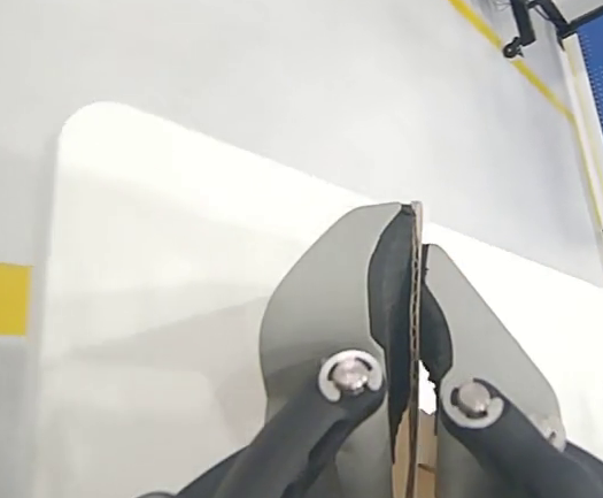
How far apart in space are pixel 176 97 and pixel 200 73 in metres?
0.096

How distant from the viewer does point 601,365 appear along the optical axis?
73.8cm

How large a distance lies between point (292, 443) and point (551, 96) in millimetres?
3474

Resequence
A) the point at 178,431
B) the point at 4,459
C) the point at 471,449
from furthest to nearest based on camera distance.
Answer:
the point at 4,459, the point at 178,431, the point at 471,449

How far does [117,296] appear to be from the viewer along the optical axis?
261 mm

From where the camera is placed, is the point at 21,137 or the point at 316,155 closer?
the point at 21,137

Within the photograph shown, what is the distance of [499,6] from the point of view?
9.089ft

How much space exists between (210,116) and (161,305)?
961mm

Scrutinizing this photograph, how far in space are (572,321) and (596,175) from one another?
10.153 feet

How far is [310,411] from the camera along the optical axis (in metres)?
0.084

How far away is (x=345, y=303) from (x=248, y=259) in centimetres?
21.5

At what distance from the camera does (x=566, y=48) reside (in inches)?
142.25

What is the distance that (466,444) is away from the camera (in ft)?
0.263

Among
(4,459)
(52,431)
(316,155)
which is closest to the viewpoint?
(52,431)

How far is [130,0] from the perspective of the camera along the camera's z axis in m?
1.113

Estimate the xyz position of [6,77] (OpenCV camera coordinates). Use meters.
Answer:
(-0.440, -0.258, 0.912)

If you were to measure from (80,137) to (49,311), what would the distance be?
79 millimetres

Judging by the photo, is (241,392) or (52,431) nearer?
(52,431)

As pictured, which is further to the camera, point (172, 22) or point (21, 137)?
point (172, 22)

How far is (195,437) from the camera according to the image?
0.266 meters

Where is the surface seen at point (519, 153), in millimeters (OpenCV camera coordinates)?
(1009, -449, 2443)

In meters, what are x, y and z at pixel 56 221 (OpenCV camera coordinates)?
(-0.101, -0.011, 0.252)

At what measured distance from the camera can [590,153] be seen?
11.025ft
